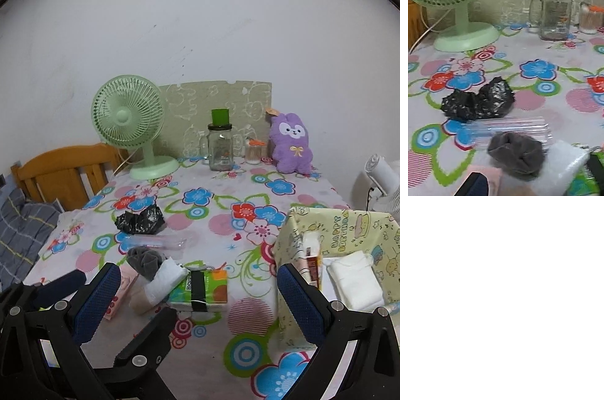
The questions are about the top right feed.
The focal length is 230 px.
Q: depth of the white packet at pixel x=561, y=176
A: 194 millimetres, roughly.
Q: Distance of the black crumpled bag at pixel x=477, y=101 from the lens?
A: Somewhere near 320 millimetres.
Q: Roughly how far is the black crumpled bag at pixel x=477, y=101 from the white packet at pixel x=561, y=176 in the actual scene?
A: It comes to 167 millimetres.
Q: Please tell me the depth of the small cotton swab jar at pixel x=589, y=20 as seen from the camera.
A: It's roughly 581 millimetres from the lens.
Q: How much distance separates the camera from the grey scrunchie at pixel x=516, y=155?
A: 212 millimetres.
